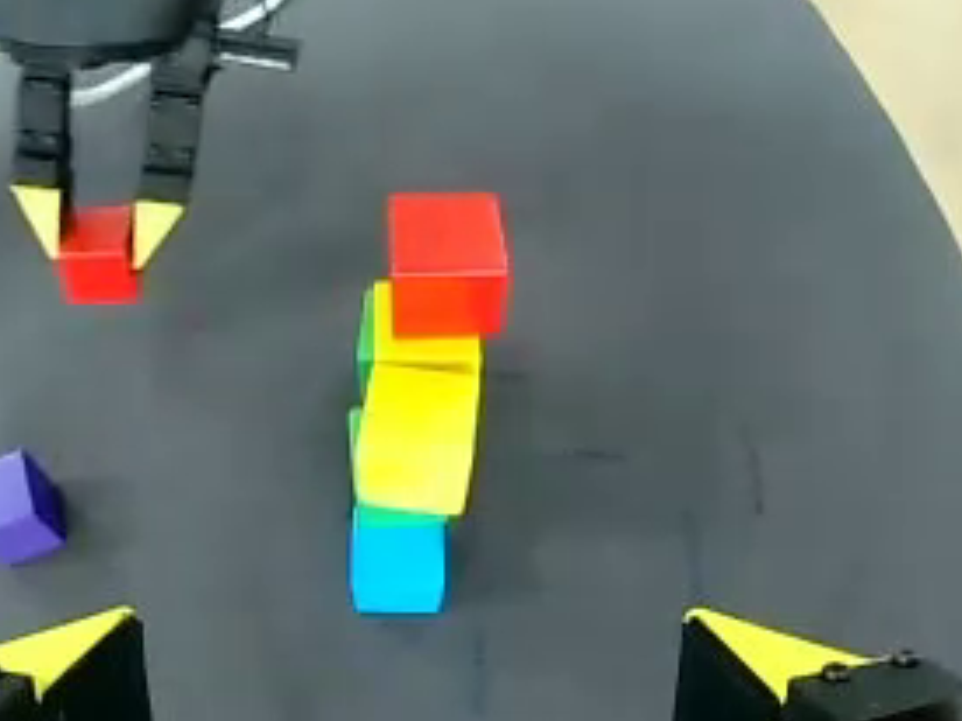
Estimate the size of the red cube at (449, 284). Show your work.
Physical size ≈ 3.9 cm
Edge pixels: (449, 194), (449, 334)
Size in pixels = 334 − 194 = 140 px
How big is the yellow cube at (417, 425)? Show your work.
Physical size ≈ 3.8 cm
Edge pixels: (407, 508), (425, 369)
Size in pixels = √((425 − 407)² + (508 − 369)²) = 140 px
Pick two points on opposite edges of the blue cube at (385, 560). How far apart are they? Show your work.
Physical size ≈ 3.1 cm
Edge pixels: (351, 560), (446, 560)
Size in pixels = 446 − 351 = 95 px
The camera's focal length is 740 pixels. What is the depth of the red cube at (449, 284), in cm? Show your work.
Distance = focal length × physical size ÷ size in pixels = 740 × 3.9 ÷ 140 = 20.6 cm
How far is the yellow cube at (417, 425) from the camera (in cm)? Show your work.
Distance = focal length × physical size ÷ size in pixels = 740 × 3.8 ÷ 140 = 20.1 cm
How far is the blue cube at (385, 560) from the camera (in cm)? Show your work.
Distance = focal length × physical size ÷ size in pixels = 740 × 3.1 ÷ 95 = 24.1 cm
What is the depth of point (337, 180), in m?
0.379
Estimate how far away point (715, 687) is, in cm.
8.8
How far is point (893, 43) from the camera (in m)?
2.088
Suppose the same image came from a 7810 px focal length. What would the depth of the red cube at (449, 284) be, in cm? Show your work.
Distance = focal length × physical size ÷ size in pixels = 7810 × 3.9 ÷ 140 = 217.6 cm
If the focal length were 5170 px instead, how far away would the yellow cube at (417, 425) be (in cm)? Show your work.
Distance = focal length × physical size ÷ size in pixels = 5170 × 3.8 ÷ 140 = 140.3 cm
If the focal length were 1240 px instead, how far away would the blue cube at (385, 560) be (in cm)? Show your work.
Distance = focal length × physical size ÷ size in pixels = 1240 × 3.1 ÷ 95 = 40.5 cm
